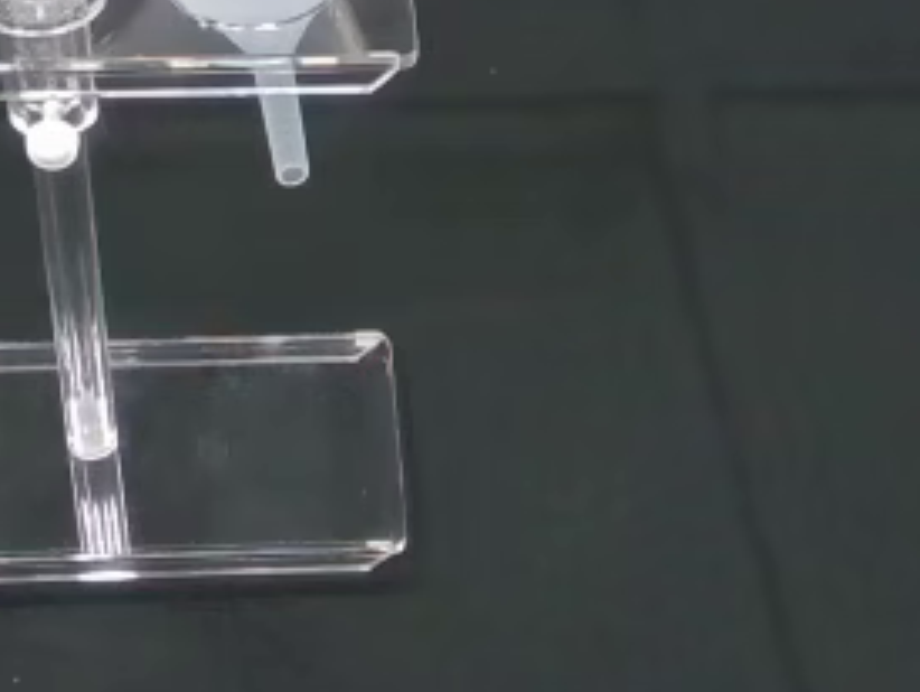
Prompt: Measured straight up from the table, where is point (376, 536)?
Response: 0 inches

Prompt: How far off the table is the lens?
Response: 20 inches

